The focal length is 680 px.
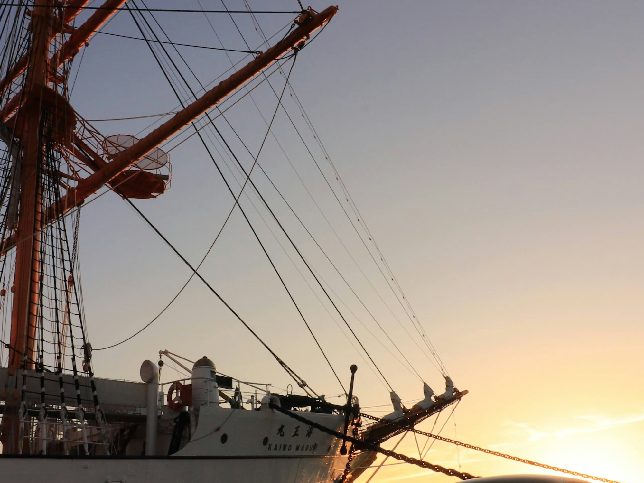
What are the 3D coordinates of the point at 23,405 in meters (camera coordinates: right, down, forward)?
(-6.55, 3.59, 14.31)

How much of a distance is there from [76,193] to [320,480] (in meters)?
11.4

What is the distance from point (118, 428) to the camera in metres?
17.3

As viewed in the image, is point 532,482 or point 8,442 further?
point 8,442

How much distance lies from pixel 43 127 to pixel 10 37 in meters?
3.31

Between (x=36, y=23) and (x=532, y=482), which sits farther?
(x=36, y=23)

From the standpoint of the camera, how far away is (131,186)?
2325cm

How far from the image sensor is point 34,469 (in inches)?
425

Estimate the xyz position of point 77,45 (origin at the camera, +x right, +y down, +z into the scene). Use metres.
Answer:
(-8.10, -6.44, 22.69)

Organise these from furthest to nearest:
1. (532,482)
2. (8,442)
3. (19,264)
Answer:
(19,264), (8,442), (532,482)

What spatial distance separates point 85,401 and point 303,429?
5.34 meters

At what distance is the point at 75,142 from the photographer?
21792 mm

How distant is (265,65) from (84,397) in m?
10.3

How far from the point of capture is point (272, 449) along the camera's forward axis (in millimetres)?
15600

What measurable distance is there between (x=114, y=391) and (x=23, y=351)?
2.38 m

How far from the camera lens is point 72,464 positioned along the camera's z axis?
37.0ft

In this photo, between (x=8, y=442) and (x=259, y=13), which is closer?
(x=8, y=442)

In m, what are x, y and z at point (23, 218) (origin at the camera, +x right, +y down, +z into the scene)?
(-8.31, -0.62, 18.61)

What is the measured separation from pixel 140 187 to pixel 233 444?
1162 centimetres

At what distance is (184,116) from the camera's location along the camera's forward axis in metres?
19.8

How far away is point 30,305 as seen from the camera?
16.7 meters

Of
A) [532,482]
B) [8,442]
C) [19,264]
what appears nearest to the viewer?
[532,482]

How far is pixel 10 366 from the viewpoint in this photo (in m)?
15.1
